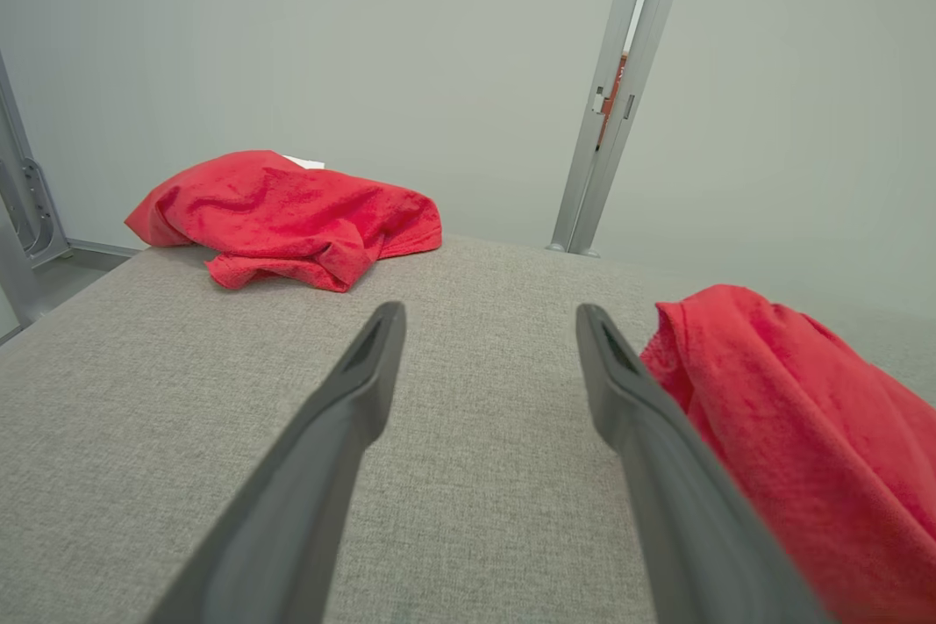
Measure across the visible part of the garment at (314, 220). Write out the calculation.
Actual size ≈ 27.8 cm
Endpoints: (130, 215), (440, 225)
Size in the image = √((440 − 130)² + (225 − 215)²) = 310 px
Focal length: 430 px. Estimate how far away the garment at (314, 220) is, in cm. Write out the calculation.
Depth = focal length × actual size ÷ size in the image = 430 × 27.8 ÷ 310 = 38.6 cm
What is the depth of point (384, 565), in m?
0.174
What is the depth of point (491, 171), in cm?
71.8
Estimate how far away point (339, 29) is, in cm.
62.6
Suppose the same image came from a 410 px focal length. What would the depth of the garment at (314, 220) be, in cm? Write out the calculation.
Depth = focal length × actual size ÷ size in the image = 410 × 27.8 ÷ 310 = 36.8 cm
